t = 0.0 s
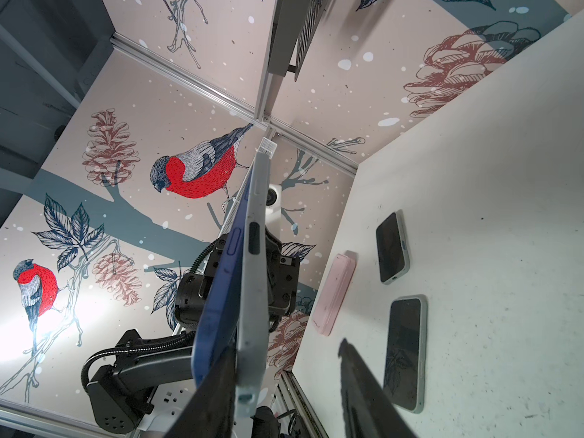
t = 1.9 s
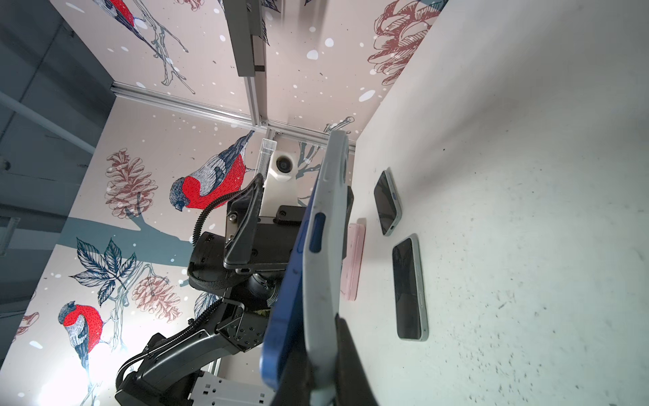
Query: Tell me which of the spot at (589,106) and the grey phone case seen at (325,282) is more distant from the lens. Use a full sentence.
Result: Depth comparison of the spot at (589,106) and the grey phone case seen at (325,282): the farther is the spot at (589,106).
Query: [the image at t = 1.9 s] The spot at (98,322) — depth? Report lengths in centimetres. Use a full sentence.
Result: The z-distance from the camera to the spot at (98,322) is 71.1cm.
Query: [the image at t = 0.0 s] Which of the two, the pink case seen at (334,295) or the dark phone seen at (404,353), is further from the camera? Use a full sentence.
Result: Of the pink case seen at (334,295) and the dark phone seen at (404,353), the one with the larger depth is the pink case.
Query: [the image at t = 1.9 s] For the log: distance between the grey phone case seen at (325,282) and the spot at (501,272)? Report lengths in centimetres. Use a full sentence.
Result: The direct distance between the grey phone case seen at (325,282) and the spot at (501,272) works out to 24.3cm.
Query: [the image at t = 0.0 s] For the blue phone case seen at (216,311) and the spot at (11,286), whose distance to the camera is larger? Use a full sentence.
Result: Of the blue phone case seen at (216,311) and the spot at (11,286), the camera is farther from the spot at (11,286).
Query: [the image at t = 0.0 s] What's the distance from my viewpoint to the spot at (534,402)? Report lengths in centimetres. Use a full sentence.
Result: The depth of the spot at (534,402) is 24.1cm.
